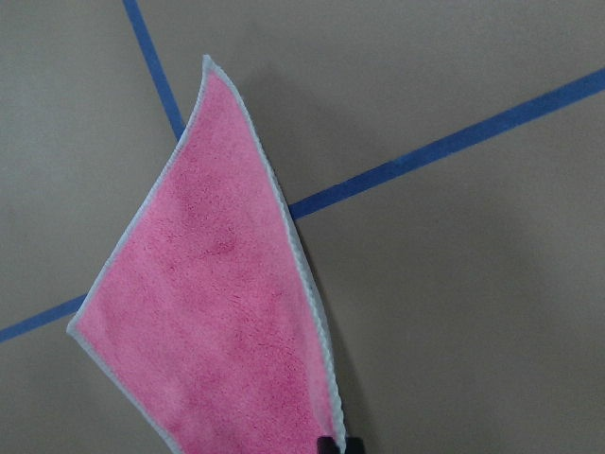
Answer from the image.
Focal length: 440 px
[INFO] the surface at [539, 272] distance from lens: 9 in
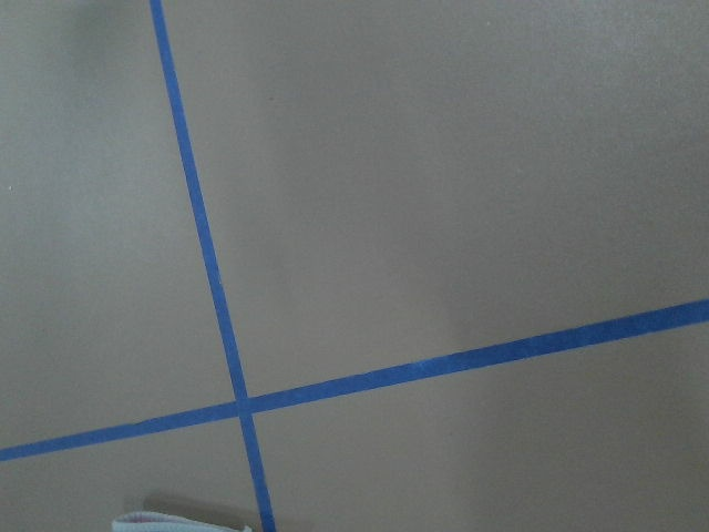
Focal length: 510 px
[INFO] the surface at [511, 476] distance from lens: 11 in
